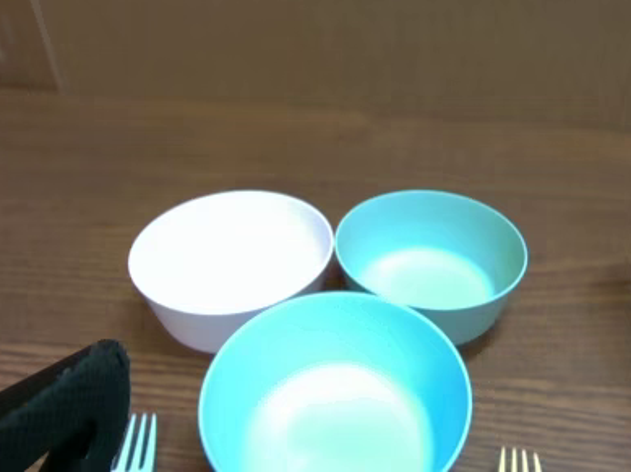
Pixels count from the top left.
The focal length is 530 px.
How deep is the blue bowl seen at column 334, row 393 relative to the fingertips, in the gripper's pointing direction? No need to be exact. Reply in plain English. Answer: Something like 13 cm.
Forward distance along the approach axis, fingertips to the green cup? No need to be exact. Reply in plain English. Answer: The green cup is 25 cm ahead.
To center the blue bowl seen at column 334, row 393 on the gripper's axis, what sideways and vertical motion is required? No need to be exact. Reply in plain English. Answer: 3 cm left and 15 cm down, then it's aligned.
